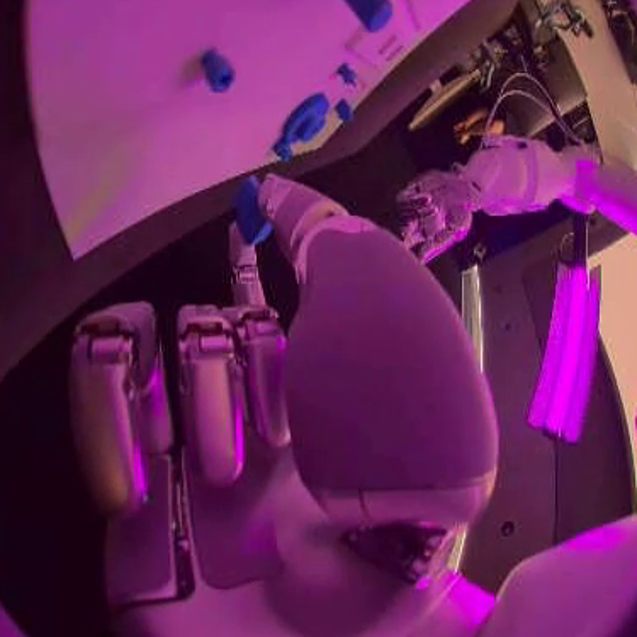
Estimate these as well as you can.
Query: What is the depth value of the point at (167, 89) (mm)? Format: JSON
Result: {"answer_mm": 70}
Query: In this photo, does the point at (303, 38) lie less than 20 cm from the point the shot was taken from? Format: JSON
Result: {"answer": true}
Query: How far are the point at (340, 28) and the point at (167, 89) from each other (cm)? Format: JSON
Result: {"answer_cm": 13.2}
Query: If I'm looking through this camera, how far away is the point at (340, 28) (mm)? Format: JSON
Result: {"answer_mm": 113}
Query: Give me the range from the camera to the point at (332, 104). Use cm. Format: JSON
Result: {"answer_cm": 24.2}
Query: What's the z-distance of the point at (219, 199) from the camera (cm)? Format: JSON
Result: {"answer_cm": 27.3}
